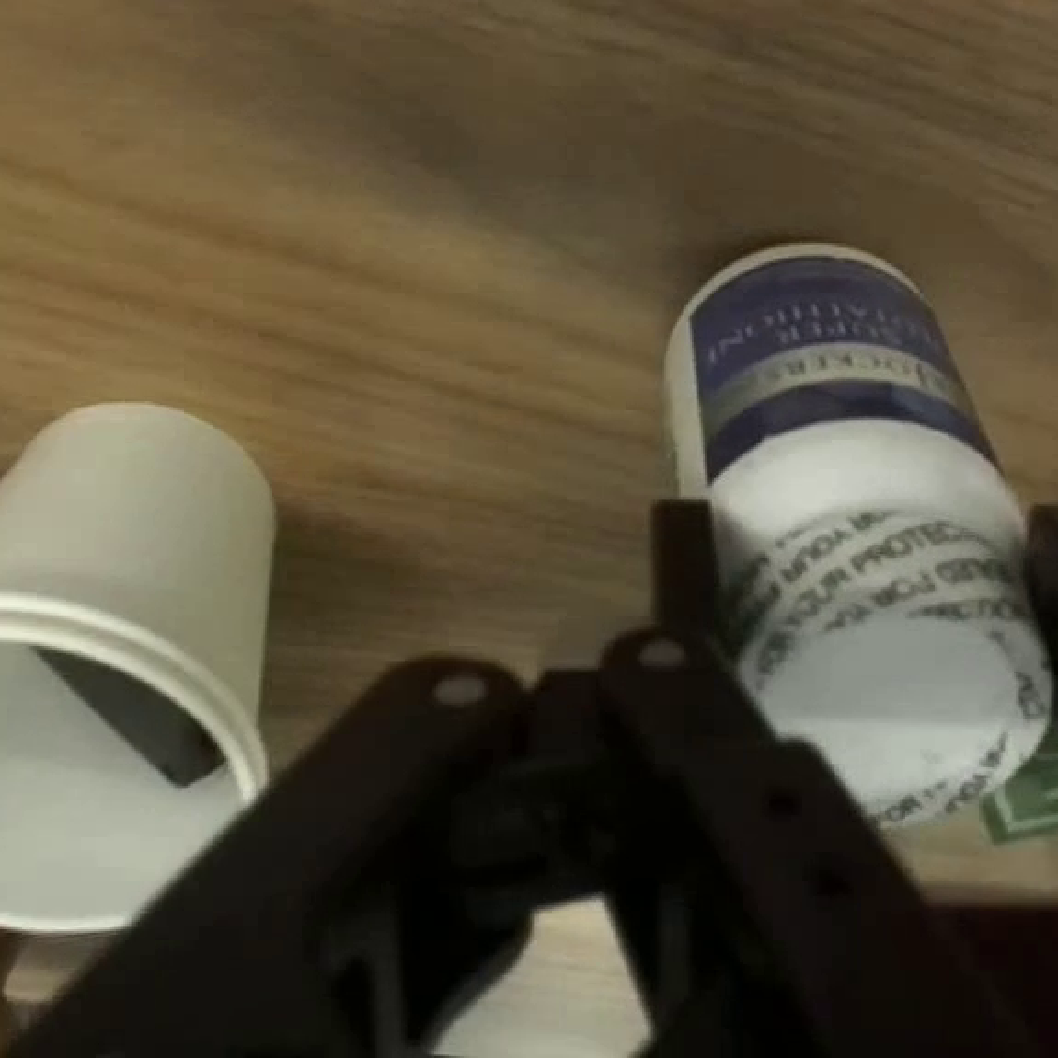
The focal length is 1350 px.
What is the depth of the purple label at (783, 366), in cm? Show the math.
Real span ≈ 3.7 cm
Opposite edges: (695, 374), (948, 352)
Apparent span = √((948 - 695)² + (374 - 352)²) = 254 px
Distance = focal length × real span / apparent span = 1350 × 3.7 / 254 = 19.7 cm
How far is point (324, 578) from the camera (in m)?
0.251
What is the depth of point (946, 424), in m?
0.177
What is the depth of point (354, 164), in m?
0.208
